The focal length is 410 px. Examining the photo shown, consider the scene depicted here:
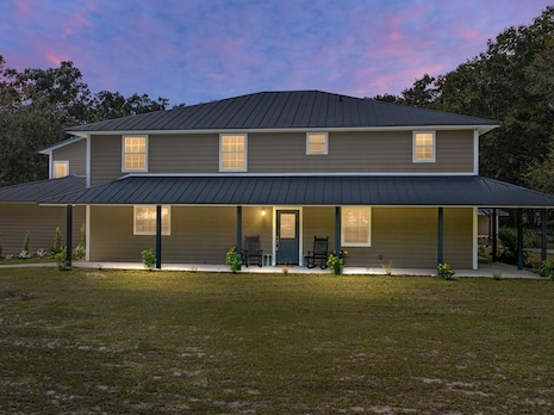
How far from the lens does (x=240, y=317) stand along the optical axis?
838 cm

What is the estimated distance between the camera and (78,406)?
429 cm

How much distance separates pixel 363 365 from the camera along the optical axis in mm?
5725

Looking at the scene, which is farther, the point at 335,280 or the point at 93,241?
the point at 93,241

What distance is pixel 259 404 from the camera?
4.41 meters

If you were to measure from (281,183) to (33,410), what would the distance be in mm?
12466

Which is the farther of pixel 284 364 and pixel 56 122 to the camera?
pixel 56 122

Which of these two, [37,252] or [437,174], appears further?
[37,252]

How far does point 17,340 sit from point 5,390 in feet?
7.43

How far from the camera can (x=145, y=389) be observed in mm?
4777

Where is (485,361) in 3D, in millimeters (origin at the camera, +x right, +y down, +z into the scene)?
(2969, 2201, 5940)

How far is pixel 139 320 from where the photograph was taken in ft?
26.6

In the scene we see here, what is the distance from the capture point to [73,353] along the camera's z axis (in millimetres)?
6004

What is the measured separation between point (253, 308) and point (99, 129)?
460 inches

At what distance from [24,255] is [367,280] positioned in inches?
606

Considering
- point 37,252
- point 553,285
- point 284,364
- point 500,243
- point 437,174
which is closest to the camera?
point 284,364

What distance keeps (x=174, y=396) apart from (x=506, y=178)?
118 feet

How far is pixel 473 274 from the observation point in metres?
14.2

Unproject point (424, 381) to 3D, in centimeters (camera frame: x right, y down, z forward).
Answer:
(184, 217, 518)

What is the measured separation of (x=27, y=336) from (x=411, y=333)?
666cm

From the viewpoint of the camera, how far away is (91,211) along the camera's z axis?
16707 millimetres

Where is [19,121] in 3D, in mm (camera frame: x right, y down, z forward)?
(-17556, -5891, 27577)

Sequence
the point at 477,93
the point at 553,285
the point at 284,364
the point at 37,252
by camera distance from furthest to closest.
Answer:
the point at 477,93, the point at 37,252, the point at 553,285, the point at 284,364
